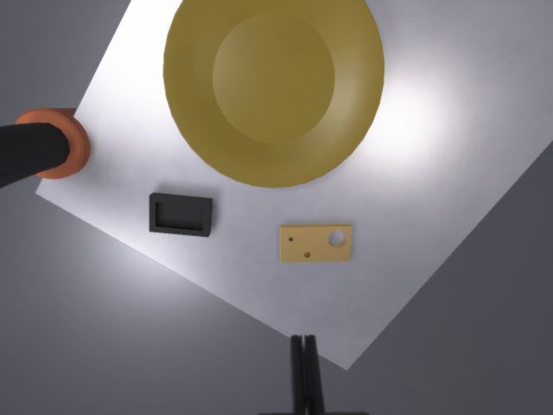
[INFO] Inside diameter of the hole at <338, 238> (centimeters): 2.8
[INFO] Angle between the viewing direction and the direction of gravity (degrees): 17
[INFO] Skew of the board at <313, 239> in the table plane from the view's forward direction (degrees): 86
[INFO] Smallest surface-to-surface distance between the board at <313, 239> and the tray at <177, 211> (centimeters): 9.9
